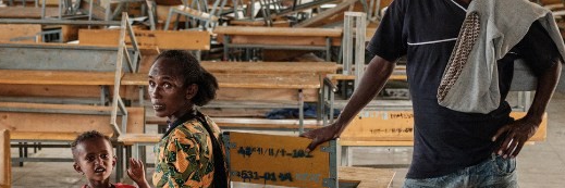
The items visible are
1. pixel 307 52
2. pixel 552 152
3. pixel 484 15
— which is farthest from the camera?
pixel 307 52

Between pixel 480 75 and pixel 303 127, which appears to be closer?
pixel 480 75

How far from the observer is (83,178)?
740 cm

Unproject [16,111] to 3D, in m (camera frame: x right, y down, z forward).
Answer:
(-1.47, 0.10, 6.72)

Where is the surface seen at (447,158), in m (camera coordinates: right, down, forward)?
(0.41, 0.16, 3.12)

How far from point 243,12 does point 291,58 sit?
1990 mm

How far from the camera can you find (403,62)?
9.02 m

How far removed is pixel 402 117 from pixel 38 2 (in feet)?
20.9

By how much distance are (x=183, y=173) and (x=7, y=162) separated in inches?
48.5

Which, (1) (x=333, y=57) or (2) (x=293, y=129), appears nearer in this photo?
(2) (x=293, y=129)

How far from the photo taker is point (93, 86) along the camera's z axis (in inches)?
269

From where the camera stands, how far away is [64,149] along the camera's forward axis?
336 inches

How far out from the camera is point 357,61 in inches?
289

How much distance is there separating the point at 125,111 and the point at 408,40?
140 inches

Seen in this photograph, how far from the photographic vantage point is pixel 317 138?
3.48 m

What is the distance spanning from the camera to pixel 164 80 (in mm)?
3264

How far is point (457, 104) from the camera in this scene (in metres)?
3.09

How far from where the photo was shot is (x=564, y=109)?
11.6 m

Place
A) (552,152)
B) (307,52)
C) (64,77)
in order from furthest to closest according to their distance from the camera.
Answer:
1. (307,52)
2. (552,152)
3. (64,77)

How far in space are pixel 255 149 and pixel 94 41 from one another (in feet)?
14.4

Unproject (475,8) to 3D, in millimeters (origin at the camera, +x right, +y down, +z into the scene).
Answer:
(474, -212, 3065)

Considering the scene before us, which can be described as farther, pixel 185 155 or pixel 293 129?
pixel 293 129

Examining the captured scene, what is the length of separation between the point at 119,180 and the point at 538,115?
11.7 feet
